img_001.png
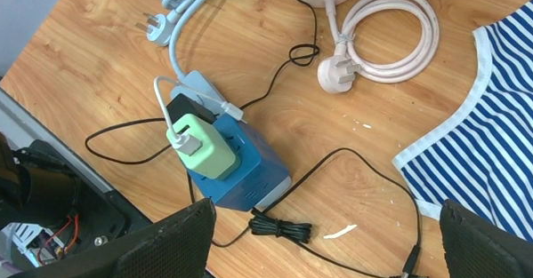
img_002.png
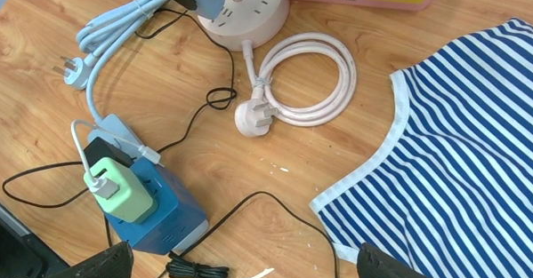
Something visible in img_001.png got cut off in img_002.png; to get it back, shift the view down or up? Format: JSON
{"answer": "down"}

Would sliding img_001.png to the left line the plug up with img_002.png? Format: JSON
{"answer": "yes"}

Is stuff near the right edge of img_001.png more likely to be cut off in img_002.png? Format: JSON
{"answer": "no"}

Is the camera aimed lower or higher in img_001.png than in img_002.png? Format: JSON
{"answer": "lower"}

